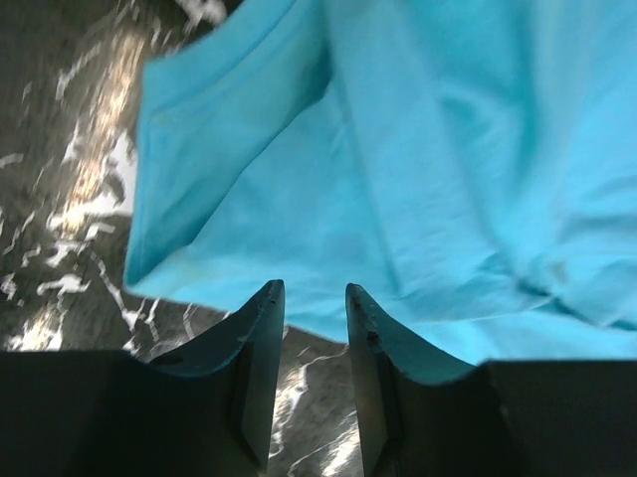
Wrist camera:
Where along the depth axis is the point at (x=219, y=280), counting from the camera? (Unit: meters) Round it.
0.18 meters.
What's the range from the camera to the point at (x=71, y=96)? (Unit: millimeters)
154 millimeters.
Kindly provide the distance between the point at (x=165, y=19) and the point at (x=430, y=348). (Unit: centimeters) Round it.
15 centimeters.
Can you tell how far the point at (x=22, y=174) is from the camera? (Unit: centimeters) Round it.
16 centimeters.
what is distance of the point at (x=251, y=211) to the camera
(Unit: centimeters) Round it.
18 centimeters.
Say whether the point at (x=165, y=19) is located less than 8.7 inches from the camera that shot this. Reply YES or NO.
YES.
